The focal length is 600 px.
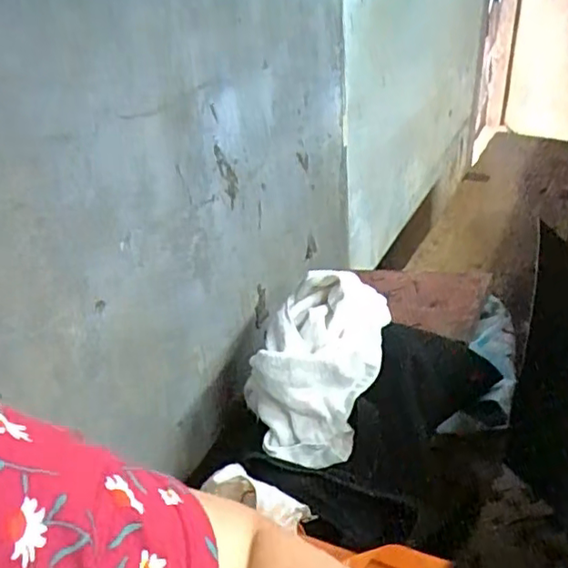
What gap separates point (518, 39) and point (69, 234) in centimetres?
248.1

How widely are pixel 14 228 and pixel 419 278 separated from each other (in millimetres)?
623

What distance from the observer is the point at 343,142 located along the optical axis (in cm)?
100.4

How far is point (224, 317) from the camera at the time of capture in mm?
787

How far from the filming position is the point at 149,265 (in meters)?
0.63

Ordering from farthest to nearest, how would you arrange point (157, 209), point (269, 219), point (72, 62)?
point (269, 219) > point (157, 209) > point (72, 62)

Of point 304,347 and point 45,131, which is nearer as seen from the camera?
point 45,131

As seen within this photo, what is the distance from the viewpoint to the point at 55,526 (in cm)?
19.5

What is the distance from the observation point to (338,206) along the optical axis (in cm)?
107.2

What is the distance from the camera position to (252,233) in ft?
2.67

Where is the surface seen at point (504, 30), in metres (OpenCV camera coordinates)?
(0.876, -1.006, 2.392)

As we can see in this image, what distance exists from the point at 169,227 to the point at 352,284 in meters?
0.23

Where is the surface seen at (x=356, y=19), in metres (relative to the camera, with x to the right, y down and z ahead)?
(0.118, -0.432, 0.984)

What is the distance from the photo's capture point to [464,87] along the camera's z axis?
67.74 inches

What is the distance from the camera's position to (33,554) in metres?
0.19

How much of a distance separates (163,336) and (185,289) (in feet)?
0.20

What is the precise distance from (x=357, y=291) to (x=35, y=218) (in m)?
0.38

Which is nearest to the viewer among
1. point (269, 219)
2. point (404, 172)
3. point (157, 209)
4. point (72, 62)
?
point (72, 62)

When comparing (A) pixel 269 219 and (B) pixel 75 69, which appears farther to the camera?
(A) pixel 269 219

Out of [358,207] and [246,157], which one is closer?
[246,157]

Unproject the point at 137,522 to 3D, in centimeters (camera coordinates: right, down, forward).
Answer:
(-5.5, 8.9, 22.6)

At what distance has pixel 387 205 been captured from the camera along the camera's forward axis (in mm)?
1293

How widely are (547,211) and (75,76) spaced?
987 millimetres
